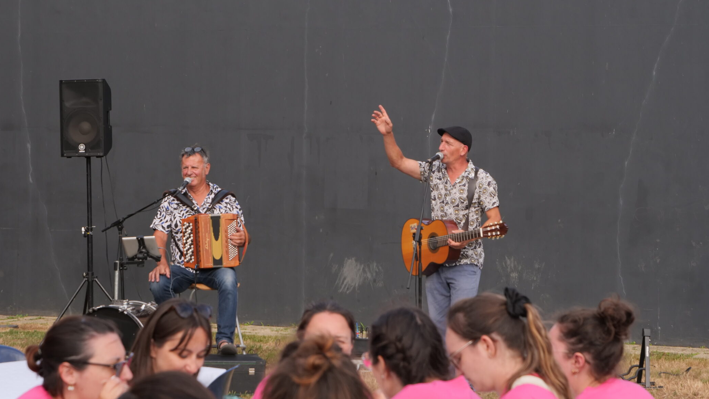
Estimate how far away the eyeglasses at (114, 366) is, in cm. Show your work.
Endpoints: (80, 363), (133, 354)
Real size ≈ 13.1 cm
Size in pixels = √((133 − 80)² + (363 − 354)²) = 54 px
Focal length ≈ 2120 px
Depth = focal length × real size ÷ size in pixels = 2120 × 13.1 ÷ 54 = 514.3 cm
